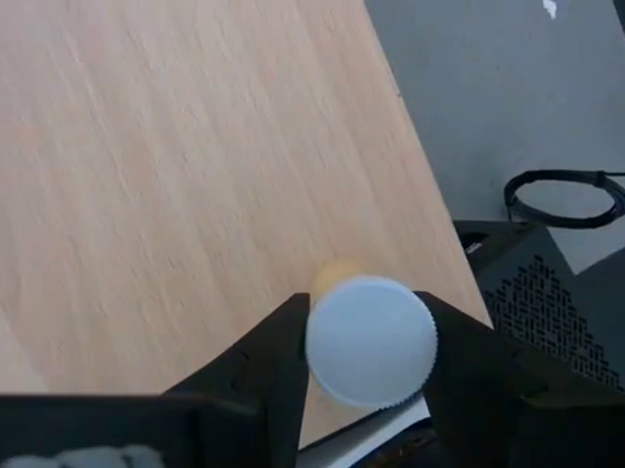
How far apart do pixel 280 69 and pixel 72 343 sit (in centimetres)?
11.4

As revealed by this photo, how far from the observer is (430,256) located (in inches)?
5.95

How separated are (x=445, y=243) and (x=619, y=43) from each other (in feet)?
4.99

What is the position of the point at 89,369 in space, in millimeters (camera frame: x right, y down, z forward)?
(-74, 45, 139)

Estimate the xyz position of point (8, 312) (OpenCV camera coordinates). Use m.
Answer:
(-0.097, 0.025, 0.134)

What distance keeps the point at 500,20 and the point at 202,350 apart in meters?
1.36

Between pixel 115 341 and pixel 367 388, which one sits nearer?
pixel 367 388

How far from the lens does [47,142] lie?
0.13 meters

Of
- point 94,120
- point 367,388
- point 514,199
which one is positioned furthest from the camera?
point 514,199

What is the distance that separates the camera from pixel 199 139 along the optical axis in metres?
0.14

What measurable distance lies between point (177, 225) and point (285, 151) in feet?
0.14

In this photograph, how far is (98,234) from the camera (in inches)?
5.38

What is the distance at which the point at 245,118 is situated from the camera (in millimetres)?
141

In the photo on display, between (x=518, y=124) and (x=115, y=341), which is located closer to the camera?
(x=115, y=341)

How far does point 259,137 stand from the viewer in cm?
14.1

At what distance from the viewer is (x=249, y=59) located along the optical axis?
14.0 cm

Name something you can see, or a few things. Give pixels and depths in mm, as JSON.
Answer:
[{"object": "yellow white-capped bottle", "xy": [370, 341], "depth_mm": 82}]

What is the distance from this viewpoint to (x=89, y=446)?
0.117ft
